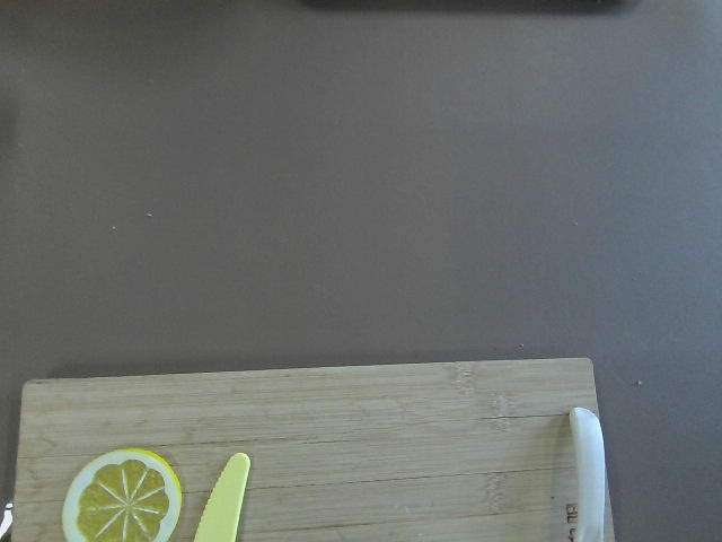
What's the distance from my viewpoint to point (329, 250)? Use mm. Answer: 335
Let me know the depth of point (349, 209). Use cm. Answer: 34.3
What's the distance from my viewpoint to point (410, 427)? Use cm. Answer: 30.4
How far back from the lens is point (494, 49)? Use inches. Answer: 15.1
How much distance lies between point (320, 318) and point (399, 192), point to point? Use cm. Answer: 10.0
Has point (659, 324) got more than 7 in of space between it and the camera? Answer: Yep.
